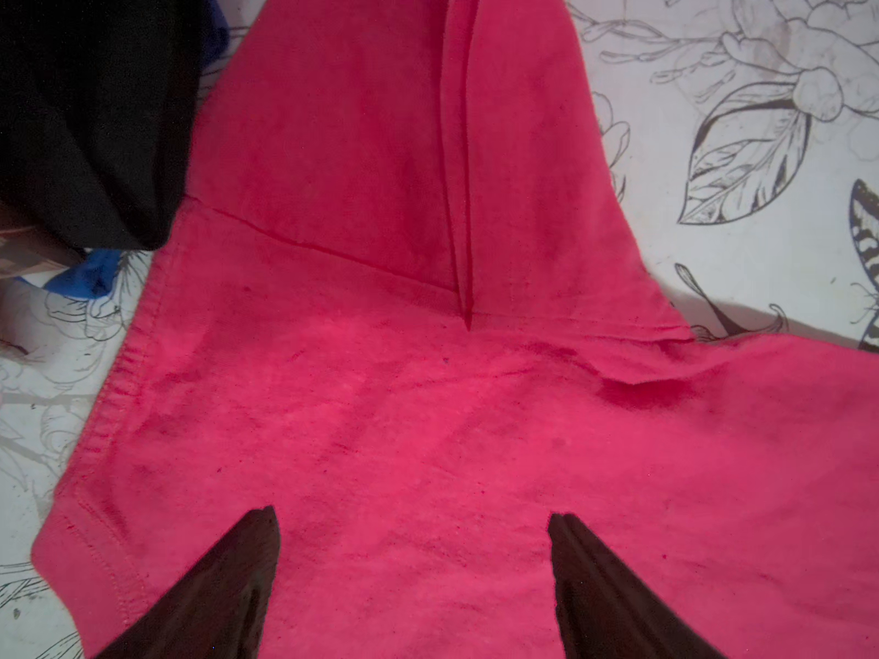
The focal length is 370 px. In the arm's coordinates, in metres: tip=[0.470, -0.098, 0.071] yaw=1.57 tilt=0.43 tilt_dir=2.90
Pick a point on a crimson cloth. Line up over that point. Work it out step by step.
Crimson cloth: pixel (410, 360)
Where the gripper would land: (401, 447)
Offset right in the picture ≈ 0.004 m
Offset up in the picture ≈ 0.033 m
Picture right, in the arm's axes = (cos(yaw), sin(yaw)) = (cos(1.57), sin(1.57)) = (0.001, 1.000)
Picture up, in the arm's axes = (-sin(yaw), cos(yaw)) = (-1.000, 0.001)
Move = offset right × picture right + offset up × picture up = 0.004 × (0.001, 1.000) + 0.033 × (-1.000, 0.001) = (-0.033, 0.004) m
Goal = tip + move = (0.470, -0.098) + (-0.033, 0.004) = (0.437, -0.094) m
Distance to move = √((-0.033)² + 0.004²) = 0.033 m
Already lined up (within 0.02 m)? 0.033 ≥ 0.02, so no
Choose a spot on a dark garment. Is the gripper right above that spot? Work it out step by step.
Dark garment: pixel (70, 124)
Where the gripper would land: (401, 447)
Offset right in the picture ≈ -0.097 m
Offset up in the picture ≈ 0.105 m
Picture right, in the arm's axes = (cos(yaw), sin(yaw)) = (cos(1.57), sin(1.57)) = (0.001, 1.000)
Picture up, in the arm's axes = (-sin(yaw), cos(yaw)) = (-1.000, 0.001)
Move = offset right × picture right + offset up × picture up = -0.097 × (0.001, 1.000) + 0.105 × (-1.000, 0.001) = (-0.105, -0.097) m
Goal = tip + move = (0.470, -0.098) + (-0.105, -0.097) = (0.365, -0.195) m
Distance to move = √((-0.105)² + (-0.097)²) = 0.143 m
Lined up (within 0.02 m)? 0.143 ≥ 0.02, so no
